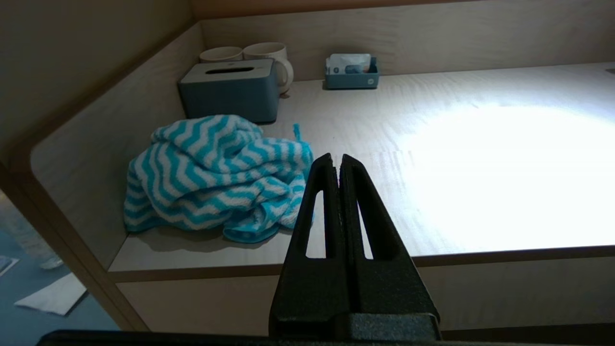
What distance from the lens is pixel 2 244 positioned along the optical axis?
68.5cm

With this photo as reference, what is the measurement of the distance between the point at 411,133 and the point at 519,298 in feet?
0.916

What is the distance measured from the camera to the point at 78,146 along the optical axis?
30.4 cm

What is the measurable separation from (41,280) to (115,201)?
1.414 feet

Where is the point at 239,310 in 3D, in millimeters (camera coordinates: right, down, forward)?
(-84, 160, 376)

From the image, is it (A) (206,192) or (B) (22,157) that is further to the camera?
(A) (206,192)

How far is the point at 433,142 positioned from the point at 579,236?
224mm

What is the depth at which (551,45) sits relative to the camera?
0.702 meters

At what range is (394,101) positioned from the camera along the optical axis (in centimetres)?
62.5

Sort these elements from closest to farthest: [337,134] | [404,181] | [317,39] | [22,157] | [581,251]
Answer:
[22,157] → [581,251] → [404,181] → [337,134] → [317,39]

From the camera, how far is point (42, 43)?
0.940 feet

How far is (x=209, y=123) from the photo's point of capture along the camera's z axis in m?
0.350

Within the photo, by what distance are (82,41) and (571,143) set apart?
0.674m

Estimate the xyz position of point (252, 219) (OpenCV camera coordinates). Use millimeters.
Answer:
(-64, 47, 355)

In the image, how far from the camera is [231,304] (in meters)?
0.369

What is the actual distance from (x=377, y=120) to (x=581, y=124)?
0.335 m

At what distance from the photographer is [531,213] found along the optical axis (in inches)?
14.43

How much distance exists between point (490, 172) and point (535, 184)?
0.055 meters

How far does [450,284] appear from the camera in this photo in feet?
1.168

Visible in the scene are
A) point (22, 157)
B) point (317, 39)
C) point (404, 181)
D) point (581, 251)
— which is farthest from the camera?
point (317, 39)

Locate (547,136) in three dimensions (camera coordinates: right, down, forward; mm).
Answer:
(383, -66, 493)

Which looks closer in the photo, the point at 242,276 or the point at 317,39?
the point at 242,276
